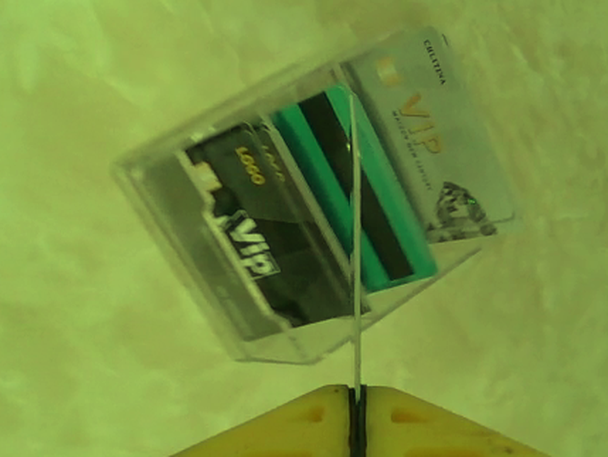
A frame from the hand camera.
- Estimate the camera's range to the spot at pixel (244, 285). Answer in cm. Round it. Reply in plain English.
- 24 centimetres from the camera.
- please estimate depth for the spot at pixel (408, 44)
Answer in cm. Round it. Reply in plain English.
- About 21 centimetres.
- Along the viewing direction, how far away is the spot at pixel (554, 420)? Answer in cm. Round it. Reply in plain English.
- The depth is 36 centimetres.
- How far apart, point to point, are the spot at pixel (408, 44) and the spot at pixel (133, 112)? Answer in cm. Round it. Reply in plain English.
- Around 12 centimetres.
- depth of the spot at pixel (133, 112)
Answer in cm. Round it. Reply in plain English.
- The depth is 23 centimetres.
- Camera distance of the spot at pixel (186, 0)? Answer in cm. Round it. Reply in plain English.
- The depth is 24 centimetres.
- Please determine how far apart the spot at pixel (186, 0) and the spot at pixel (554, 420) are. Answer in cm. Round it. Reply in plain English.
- It comes to 34 centimetres.
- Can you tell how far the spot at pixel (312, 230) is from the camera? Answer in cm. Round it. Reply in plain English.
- Roughly 22 centimetres from the viewpoint.
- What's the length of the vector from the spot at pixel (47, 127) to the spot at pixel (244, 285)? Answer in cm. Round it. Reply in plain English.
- About 10 centimetres apart.
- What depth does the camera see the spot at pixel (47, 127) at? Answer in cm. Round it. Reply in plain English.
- Around 22 centimetres.
